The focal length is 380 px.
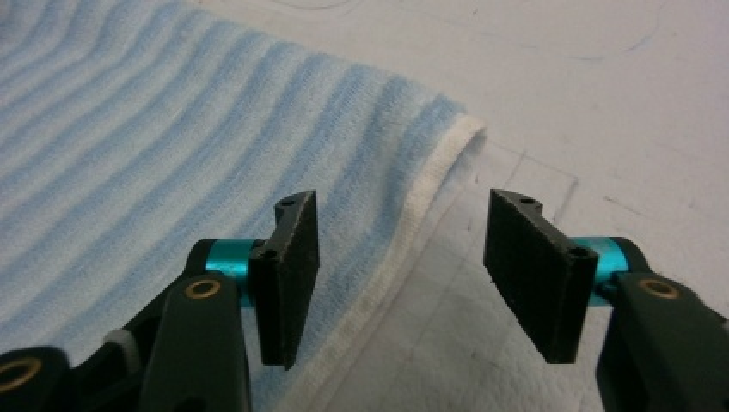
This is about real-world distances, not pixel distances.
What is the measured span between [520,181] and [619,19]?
0.106 m

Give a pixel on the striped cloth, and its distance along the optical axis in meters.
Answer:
(172, 129), 0.156 meters

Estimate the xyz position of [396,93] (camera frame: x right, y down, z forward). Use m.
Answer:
(0.012, -0.041, 0.136)

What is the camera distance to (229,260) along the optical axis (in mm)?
74

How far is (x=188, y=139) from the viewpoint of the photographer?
0.501 feet

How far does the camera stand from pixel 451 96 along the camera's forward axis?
15.3 cm

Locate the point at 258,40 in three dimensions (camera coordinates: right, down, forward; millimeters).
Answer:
(-50, -78, 176)

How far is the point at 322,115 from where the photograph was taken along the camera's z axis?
0.150 m

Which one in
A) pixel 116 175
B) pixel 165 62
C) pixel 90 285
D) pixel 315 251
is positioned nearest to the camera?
pixel 315 251

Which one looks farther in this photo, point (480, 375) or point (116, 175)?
point (116, 175)

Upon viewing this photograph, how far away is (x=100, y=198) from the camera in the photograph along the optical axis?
0.463 ft

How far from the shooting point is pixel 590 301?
7.2 cm

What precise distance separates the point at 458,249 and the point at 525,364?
37mm

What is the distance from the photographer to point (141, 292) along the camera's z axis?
12.0 centimetres

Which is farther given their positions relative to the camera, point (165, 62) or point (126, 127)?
point (165, 62)

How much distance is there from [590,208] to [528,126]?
39 millimetres

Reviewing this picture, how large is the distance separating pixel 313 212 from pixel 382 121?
54 millimetres

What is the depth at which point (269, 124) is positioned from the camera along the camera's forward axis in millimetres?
153
